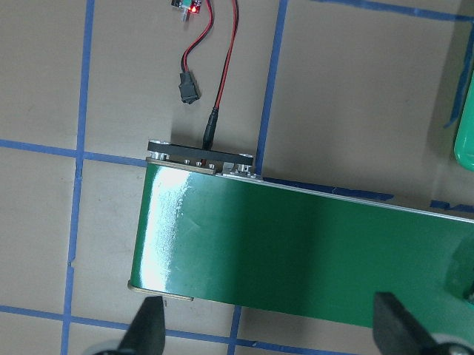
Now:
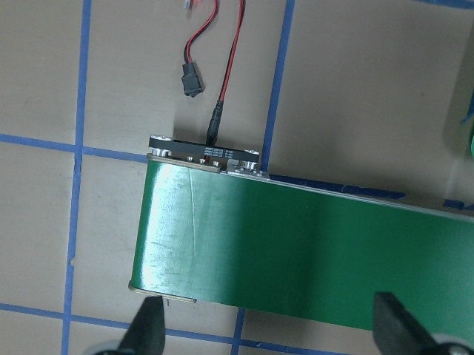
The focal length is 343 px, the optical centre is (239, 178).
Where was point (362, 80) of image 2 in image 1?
[350, 87]
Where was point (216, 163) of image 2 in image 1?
[212, 166]
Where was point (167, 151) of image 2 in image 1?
[165, 155]
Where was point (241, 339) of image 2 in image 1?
[237, 338]
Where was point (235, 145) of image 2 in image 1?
[230, 149]
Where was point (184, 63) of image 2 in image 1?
[181, 72]
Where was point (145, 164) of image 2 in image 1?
[144, 168]
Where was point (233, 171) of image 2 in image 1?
[228, 174]
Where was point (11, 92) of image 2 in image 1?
[15, 100]
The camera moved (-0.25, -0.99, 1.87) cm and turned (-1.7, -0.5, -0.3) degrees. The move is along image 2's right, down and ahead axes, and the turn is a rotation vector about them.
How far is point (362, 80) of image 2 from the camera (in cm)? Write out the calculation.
Match in image 1: (350, 87)
Lens distortion: small
With the camera's turn undone = (350, 87) rotated by (1.7, 0.5, 0.3) degrees = (355, 76)
Parallax in x = 355 - 362 = -7 px, too small to triangulate
Depth by eye: about 42.2 cm
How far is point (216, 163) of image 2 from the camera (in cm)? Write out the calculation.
Match in image 1: (212, 166)
Lens distortion: small
With the camera's turn undone = (212, 166) rotated by (1.7, 0.5, 0.3) degrees = (215, 156)
Parallax in y = 156 - 163 = -7 px, too small to triangulate
Depth by eye: about 38.1 cm
